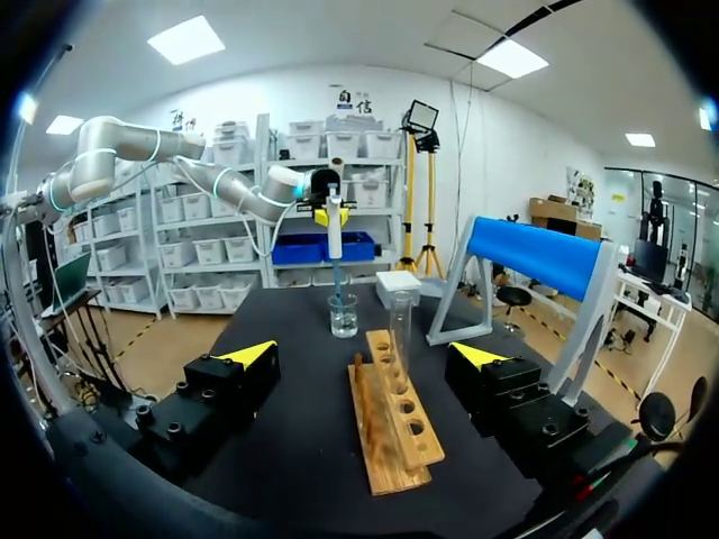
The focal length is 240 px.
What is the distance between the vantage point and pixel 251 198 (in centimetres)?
61.7

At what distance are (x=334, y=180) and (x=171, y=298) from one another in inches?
92.30

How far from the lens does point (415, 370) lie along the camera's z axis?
39.1 cm

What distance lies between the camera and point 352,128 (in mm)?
2156

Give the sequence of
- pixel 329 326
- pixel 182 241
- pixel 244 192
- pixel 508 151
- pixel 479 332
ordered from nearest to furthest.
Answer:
pixel 479 332
pixel 329 326
pixel 244 192
pixel 182 241
pixel 508 151

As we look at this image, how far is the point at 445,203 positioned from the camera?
2.503 meters

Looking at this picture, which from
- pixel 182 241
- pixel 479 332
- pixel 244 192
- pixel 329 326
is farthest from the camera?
pixel 182 241

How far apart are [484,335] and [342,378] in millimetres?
333

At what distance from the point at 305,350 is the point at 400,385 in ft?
0.876

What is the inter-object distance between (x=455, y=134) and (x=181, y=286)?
3.432 metres

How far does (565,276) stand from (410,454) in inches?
9.80

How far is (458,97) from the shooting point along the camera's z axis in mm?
2203

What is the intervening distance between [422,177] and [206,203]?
2141mm

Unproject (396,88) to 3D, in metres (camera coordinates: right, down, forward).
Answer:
(0.350, -1.945, 2.098)

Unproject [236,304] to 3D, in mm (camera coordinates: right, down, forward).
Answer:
(-1137, 371, 1867)

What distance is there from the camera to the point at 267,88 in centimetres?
188.0

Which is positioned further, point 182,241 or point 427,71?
point 427,71

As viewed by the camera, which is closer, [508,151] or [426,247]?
[426,247]

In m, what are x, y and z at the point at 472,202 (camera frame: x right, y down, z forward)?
(1.290, -0.723, 2.569)

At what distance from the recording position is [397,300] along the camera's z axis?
0.710ft

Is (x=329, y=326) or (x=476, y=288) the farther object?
(x=476, y=288)

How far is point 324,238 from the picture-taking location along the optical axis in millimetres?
2298

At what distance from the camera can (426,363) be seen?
407mm
